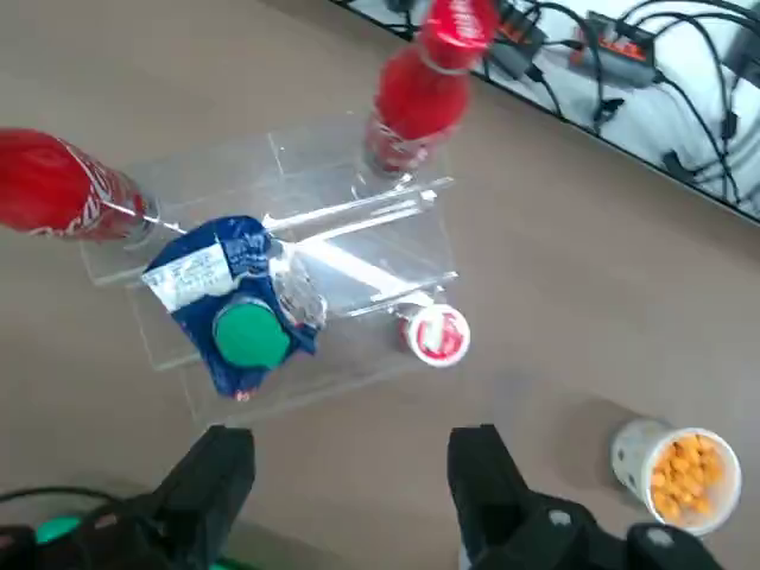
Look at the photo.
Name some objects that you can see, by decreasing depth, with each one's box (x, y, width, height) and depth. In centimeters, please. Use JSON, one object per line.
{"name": "black power adapter", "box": [570, 12, 86, 76], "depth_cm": 52.8}
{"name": "white paper cup", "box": [610, 419, 131, 117], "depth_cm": 52.3}
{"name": "black power adapter", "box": [488, 5, 58, 75], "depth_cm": 52.0}
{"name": "clear plastic tray", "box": [178, 289, 264, 136], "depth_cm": 51.8}
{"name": "clear plastic tray", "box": [128, 175, 329, 195], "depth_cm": 43.1}
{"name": "clear plastic tray", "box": [81, 113, 371, 172], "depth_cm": 35.8}
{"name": "red coca-cola bottle", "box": [365, 0, 133, 176], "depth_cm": 22.7}
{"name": "blue snack bag", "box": [142, 216, 185, 184], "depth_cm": 22.3}
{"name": "red coca-cola bottle", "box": [0, 128, 156, 117], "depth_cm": 21.7}

